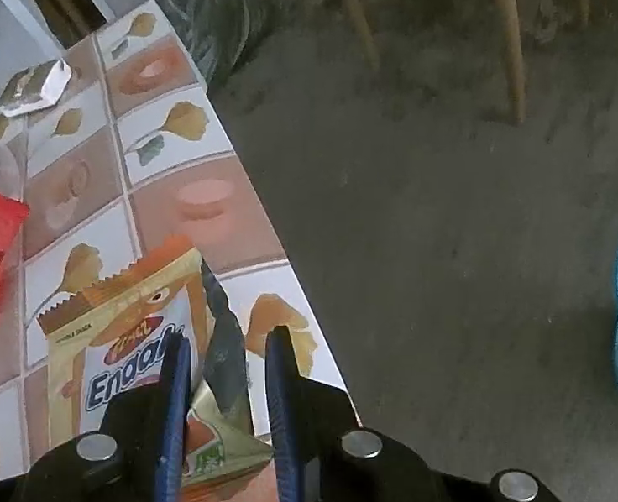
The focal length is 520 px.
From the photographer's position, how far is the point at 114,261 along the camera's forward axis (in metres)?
0.299

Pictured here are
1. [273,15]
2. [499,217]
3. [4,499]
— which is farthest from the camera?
[273,15]

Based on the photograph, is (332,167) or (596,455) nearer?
(596,455)

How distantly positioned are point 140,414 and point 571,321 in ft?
2.257

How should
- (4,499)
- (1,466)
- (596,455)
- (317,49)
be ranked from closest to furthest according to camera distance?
(4,499) → (1,466) → (596,455) → (317,49)

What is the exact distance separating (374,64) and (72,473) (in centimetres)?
107.0

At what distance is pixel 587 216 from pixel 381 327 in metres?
0.363

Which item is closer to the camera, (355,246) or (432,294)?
(432,294)

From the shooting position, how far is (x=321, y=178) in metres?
0.935

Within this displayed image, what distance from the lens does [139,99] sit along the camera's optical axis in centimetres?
39.8

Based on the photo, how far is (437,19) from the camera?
1.070m

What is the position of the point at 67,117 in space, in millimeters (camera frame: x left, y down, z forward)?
(221, -124, 430)

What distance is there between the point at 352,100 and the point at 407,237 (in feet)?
1.171

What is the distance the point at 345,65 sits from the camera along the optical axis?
108.7cm

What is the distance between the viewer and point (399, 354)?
71.2cm

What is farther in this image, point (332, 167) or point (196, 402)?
point (332, 167)

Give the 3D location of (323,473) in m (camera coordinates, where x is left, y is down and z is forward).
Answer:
(-0.003, 0.035, 0.077)

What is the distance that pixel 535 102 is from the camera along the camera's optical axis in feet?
2.815

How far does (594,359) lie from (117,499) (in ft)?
2.252

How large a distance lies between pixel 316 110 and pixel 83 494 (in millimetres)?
1028

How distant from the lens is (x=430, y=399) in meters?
0.663

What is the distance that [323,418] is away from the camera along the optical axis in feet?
0.294

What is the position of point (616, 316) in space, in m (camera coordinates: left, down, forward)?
(-0.432, 0.094, 0.623)
